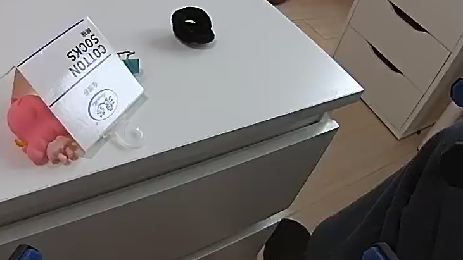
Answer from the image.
<question>Which horizontal direction does the black scrunchie take toward the pink toy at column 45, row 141 in this image, right or left?
[a] left [b] right</question>
<answer>a</answer>
<question>If the fingers spread to 8cm, is the black scrunchie too wide for them?
[a] No [b] Yes</question>
<answer>a</answer>
<question>If the robot picked up the pink toy, which way would it have to carry it in the image to reach the black scrunchie, down or up?
[a] up [b] down</question>
<answer>a</answer>
